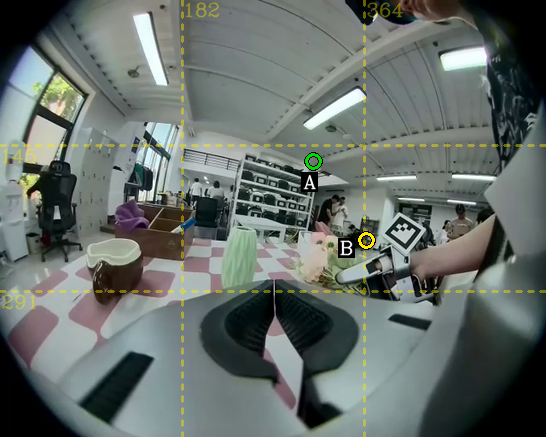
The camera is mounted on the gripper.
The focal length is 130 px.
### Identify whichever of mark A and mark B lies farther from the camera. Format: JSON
{"answer": "mark B"}

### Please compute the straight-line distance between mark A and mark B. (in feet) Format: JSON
{"answer_ft": 12.0}

